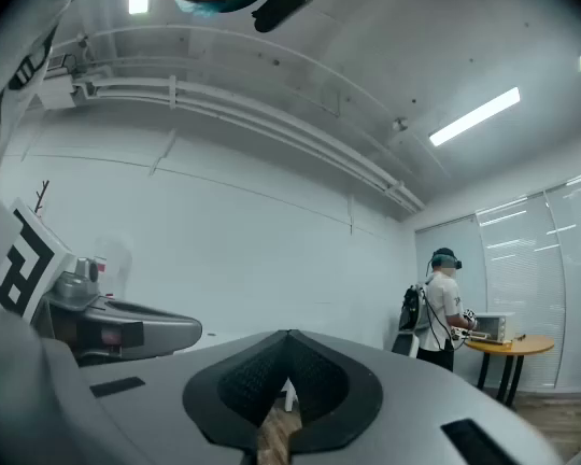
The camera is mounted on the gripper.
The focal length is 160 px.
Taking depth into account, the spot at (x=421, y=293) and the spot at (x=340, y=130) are 2.25 metres apart.
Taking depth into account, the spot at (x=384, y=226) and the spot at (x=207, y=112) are 2.83 metres apart.
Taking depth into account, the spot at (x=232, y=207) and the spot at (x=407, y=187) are 3.03 metres apart.
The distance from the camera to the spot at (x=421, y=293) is 0.93 metres.
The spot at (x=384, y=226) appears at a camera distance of 2.46 metres.
